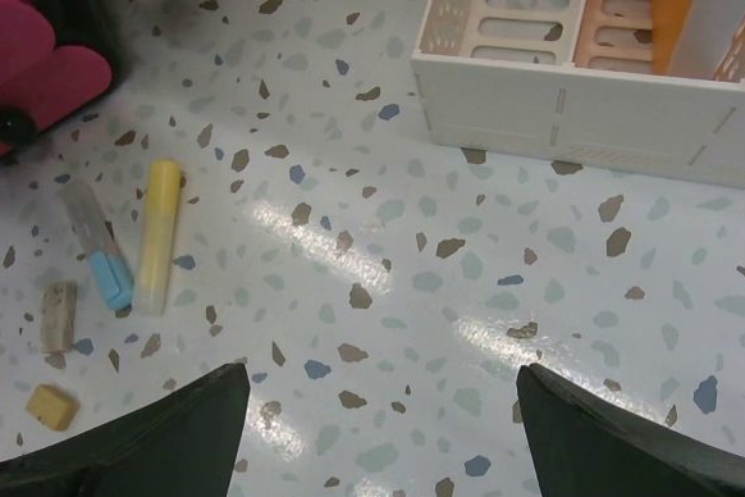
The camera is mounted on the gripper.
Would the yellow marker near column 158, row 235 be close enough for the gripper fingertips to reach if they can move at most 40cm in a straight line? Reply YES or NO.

YES

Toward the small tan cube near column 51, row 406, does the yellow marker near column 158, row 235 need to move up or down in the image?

Down

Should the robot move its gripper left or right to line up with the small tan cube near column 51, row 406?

Left

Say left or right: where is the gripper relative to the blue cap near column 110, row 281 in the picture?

Right

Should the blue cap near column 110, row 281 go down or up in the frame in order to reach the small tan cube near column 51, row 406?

Down

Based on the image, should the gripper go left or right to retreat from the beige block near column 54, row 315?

Right

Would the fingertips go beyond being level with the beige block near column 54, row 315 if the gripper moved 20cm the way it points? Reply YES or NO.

YES

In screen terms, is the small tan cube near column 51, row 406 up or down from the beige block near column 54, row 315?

Down

